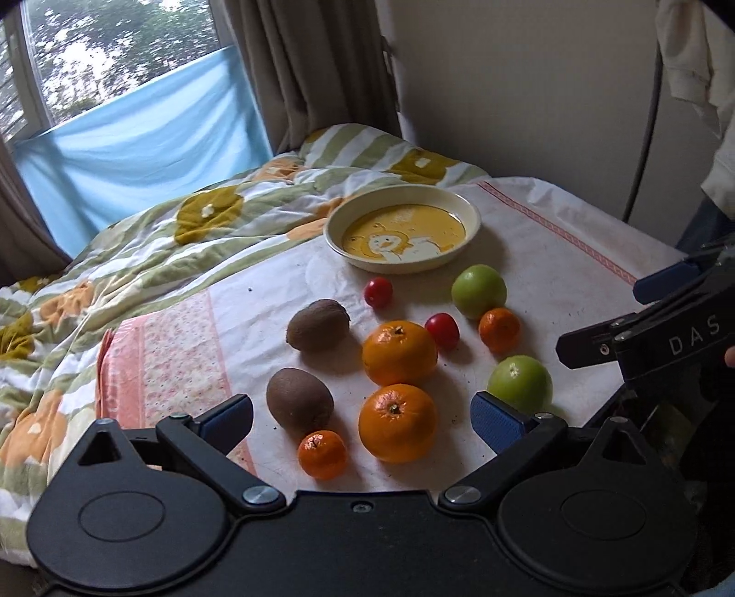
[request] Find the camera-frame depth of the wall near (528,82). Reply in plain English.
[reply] 76.0 centimetres from the camera.
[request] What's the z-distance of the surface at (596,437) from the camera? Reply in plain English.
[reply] The camera is 7.6 centimetres from the surface at (596,437).
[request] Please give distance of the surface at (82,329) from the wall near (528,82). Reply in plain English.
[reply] Roughly 149.4 centimetres in a straight line.
